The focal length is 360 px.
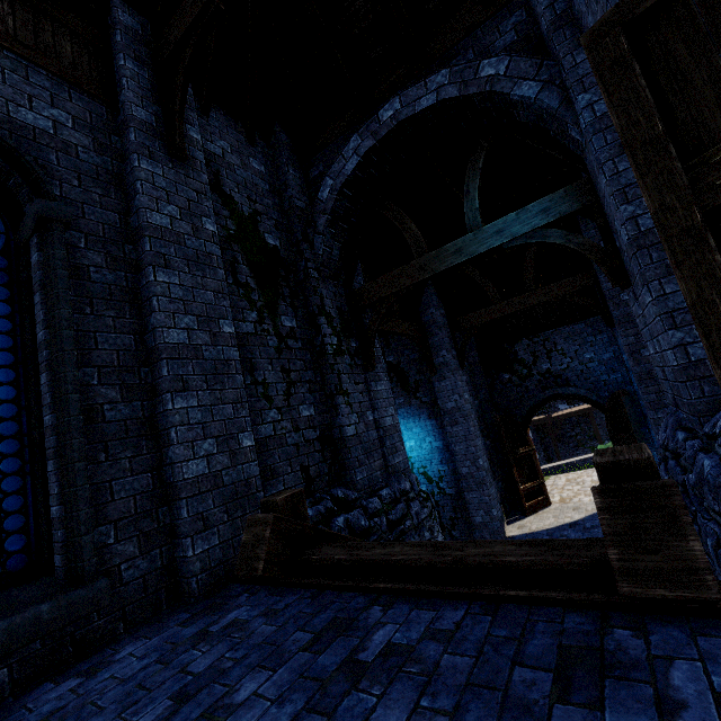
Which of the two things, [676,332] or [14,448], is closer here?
[14,448]

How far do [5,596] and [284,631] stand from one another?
7.46ft

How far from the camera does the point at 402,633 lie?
2238 mm

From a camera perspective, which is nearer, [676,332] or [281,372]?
[676,332]

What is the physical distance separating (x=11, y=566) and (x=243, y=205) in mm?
5414

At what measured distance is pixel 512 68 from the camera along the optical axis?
4.92 meters

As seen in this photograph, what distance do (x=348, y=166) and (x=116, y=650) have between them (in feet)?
23.0

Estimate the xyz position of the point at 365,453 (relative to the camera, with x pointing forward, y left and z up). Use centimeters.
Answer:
(642, -9, -165)

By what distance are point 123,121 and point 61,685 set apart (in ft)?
18.8

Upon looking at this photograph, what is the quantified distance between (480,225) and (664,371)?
11.1 feet

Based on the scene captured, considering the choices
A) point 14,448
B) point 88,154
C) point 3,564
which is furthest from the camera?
point 88,154

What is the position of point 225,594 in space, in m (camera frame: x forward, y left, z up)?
(3.54, 1.32, -2.30)

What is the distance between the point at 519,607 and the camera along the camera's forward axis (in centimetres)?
222

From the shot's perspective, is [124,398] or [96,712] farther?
[124,398]

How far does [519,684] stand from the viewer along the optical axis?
1.65 m

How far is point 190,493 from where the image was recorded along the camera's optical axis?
12.3 ft

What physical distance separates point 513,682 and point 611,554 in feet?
2.53

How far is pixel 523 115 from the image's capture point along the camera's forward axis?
206 inches

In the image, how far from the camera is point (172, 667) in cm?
246

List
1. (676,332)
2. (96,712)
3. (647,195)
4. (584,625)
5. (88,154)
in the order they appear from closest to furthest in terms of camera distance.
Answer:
(647,195)
(584,625)
(96,712)
(676,332)
(88,154)

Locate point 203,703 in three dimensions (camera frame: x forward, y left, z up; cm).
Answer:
(203, 88, -193)

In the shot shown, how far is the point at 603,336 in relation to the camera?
1215 centimetres

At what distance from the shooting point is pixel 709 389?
3.65 metres
